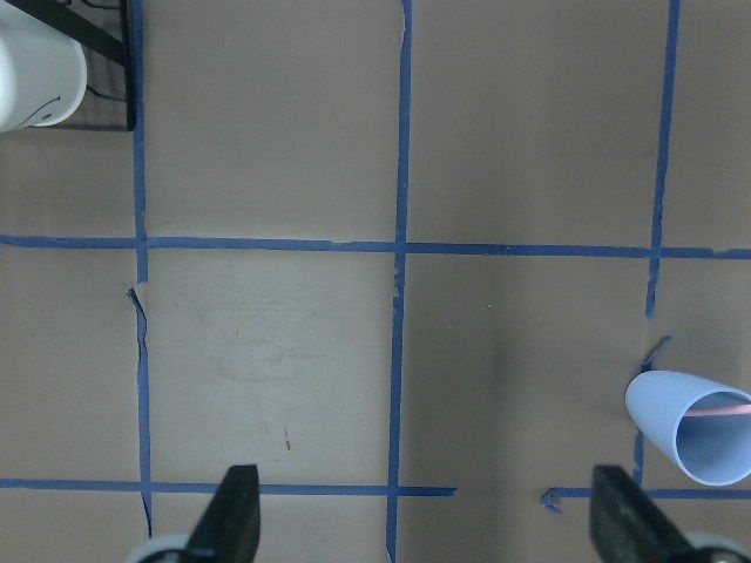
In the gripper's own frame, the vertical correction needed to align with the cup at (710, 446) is 12 centimeters down.
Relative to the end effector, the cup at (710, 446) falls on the right.
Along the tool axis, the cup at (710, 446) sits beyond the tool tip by 30 centimeters.
